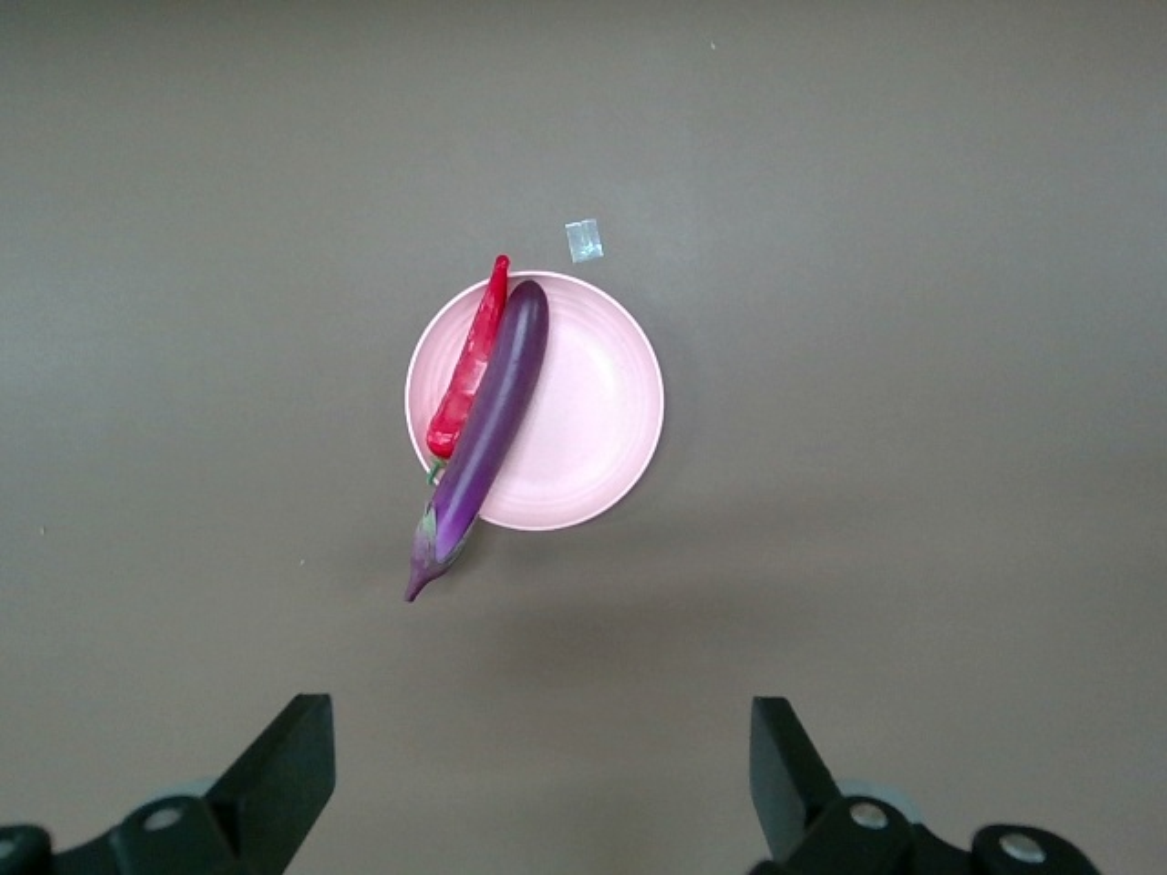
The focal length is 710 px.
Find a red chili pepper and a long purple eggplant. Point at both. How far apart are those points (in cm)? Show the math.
Red chili pepper: at (451, 414), depth ~ 53.4 cm
Long purple eggplant: at (516, 360), depth ~ 51.2 cm
Gap across the image ~ 6.5 cm
Depth gap = 53.4 - 51.2 = 2.2 cm
Straight-line distance = sqrt(gap across the image**2 + depth gap**2) = sqrt(6.5**2 + 2.2**2) = 6.9 cm
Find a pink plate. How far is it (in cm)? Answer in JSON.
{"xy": [586, 445], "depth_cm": 55.3}
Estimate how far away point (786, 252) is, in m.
0.540
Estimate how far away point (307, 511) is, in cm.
57.7
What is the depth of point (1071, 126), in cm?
52.1
